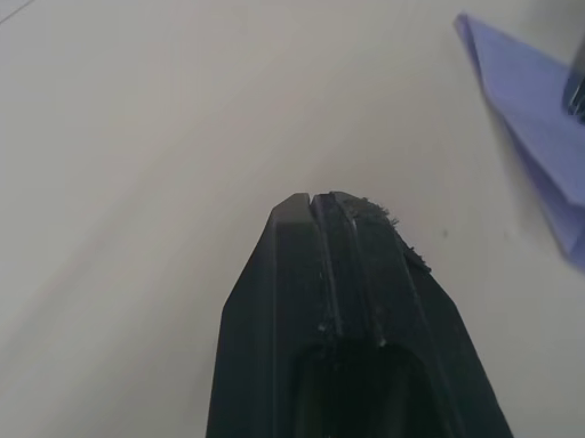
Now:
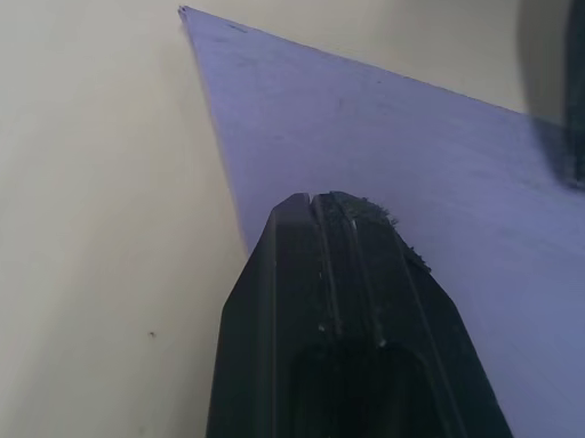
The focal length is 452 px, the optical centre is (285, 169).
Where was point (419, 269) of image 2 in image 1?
on the gripper
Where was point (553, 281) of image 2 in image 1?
out of view
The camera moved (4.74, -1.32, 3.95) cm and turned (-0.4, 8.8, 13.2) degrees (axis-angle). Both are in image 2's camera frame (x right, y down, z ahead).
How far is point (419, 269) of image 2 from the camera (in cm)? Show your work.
In image 1: it moves with the camera, so can't triangulate
Depth by eye ≈ 6.9 cm
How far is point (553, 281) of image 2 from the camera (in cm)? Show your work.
In image 1: out of view, so can't triangulate
Depth by eye ≈ 9.2 cm
